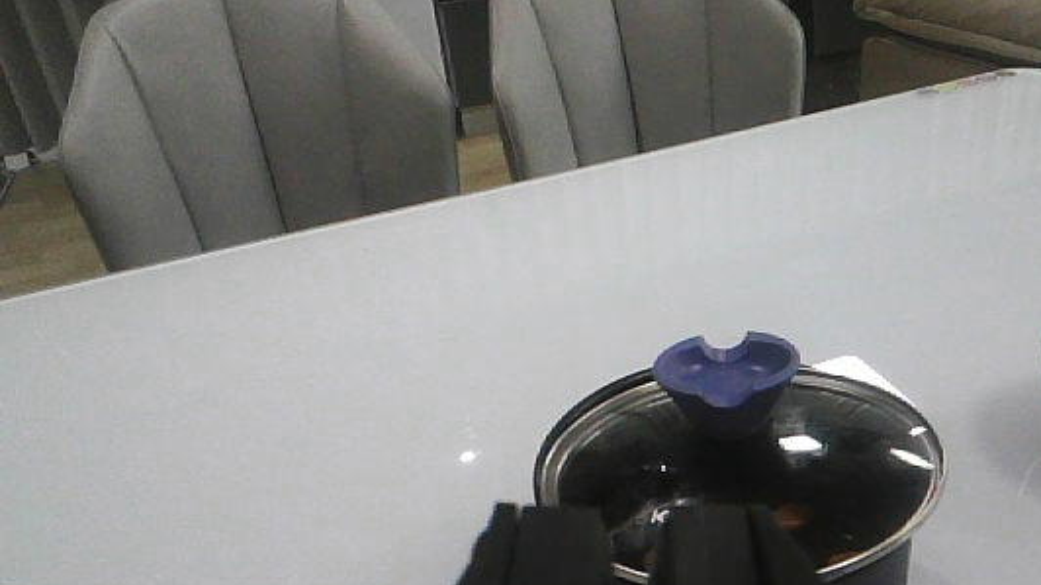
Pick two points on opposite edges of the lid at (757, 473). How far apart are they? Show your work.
True span ≈ 16.8 cm
Edges: (536, 478), (941, 470)
Span in the image = sqrt((941 - 536)^2 + (478 - 470)^2) = 405 px
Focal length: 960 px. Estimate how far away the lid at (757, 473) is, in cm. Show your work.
Depth = focal length * true span / span in the image = 960 * 16.8 / 405 = 39.8 cm
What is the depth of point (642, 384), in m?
0.480
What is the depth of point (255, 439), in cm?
61.7
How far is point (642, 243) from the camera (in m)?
0.818
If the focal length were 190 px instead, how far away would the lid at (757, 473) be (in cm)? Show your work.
Depth = focal length * true span / span in the image = 190 * 16.8 / 405 = 7.9 cm
